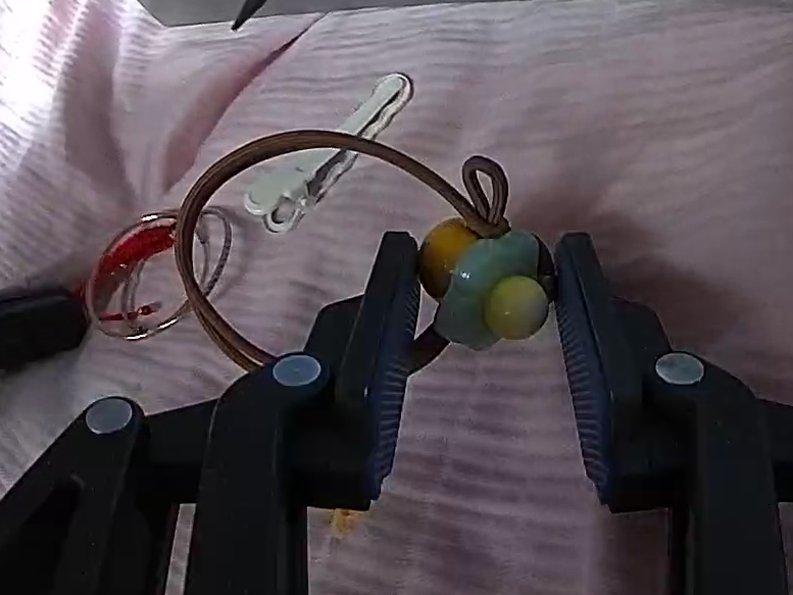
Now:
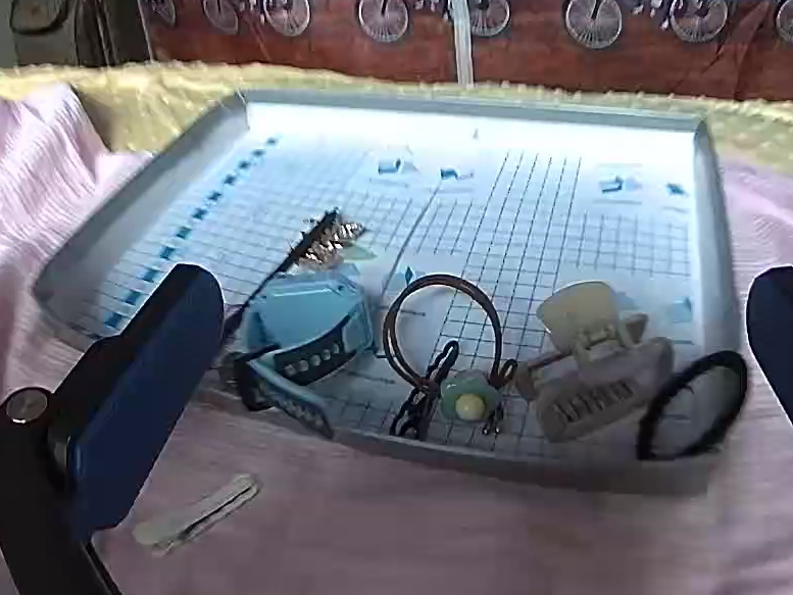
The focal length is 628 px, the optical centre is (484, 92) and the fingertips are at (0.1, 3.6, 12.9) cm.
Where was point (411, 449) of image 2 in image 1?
out of view
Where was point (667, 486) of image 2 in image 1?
out of view
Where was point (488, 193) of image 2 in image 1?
out of view
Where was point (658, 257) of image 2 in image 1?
out of view
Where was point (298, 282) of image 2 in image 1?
out of view
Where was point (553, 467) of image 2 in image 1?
out of view
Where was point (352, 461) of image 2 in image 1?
[535, 18]
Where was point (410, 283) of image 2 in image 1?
out of view
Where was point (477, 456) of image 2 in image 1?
out of view
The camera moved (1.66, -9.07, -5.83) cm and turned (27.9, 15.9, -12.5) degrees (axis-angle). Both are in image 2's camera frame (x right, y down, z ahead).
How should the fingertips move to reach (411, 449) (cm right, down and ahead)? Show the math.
In image 1: out of view, so can't triangulate
Depth ≈ 20.8 cm
Right of the camera ≈ -2.7 cm
Down from the camera ≈ 13.5 cm
From the fingertips = (right, down, depth) - fingertips = (-2.7, 13.5, 20.8) - (0.1, 3.6, 12.9) = (-2.8, 9.9, 7.9) cm
Is that point where the fingertips would close? no
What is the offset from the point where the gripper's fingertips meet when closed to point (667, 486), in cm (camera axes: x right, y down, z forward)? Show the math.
In image 1: out of view, so can't triangulate
Depth ≈ 19.0 cm
Right of the camera ≈ 6.7 cm
Down from the camera ≈ 14.4 cm
From the fingertips = (right, down, depth) - fingertips = (6.7, 14.4, 19.0) - (0.1, 3.6, 12.9) = (6.6, 10.8, 6.1) cm
Is that point where the fingertips would close? no
